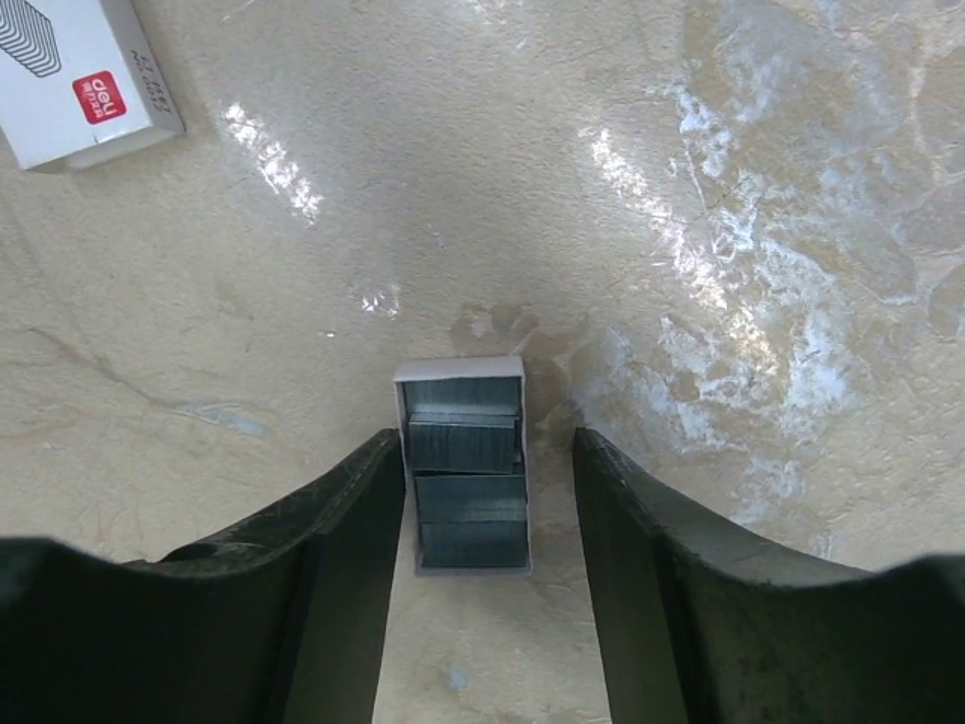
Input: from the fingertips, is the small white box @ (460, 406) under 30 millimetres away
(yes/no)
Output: Yes
